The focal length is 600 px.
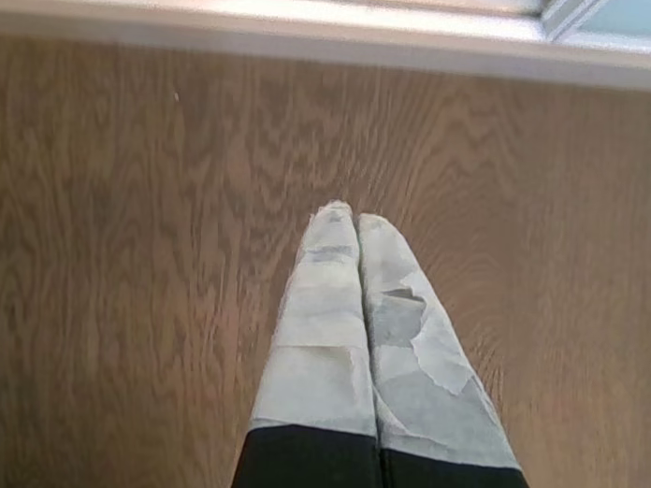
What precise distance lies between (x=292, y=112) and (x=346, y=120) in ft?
0.173

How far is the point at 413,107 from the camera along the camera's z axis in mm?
589

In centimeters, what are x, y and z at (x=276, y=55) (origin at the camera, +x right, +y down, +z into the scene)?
(-4.9, -18.1, 58.3)

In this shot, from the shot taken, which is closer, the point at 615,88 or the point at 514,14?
the point at 514,14

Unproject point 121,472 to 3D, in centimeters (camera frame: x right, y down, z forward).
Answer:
(-19.5, 21.8, 55.5)

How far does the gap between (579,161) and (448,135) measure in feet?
0.428

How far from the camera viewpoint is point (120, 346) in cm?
56.0

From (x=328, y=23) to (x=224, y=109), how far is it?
0.129 meters

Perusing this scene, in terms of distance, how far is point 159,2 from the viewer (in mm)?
514

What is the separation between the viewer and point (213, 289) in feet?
1.865

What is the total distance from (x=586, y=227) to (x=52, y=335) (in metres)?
0.524

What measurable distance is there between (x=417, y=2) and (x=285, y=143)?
171 millimetres

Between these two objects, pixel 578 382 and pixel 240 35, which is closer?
pixel 240 35

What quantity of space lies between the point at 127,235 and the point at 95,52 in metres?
0.179

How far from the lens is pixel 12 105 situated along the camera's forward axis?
1.853ft

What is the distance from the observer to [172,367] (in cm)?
56.2

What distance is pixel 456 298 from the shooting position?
1.904ft

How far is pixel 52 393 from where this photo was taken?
0.554 m

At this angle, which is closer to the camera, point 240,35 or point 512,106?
point 240,35

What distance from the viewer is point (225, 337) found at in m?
0.567

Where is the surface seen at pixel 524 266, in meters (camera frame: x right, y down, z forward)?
(0.190, 0.023, 0.589)
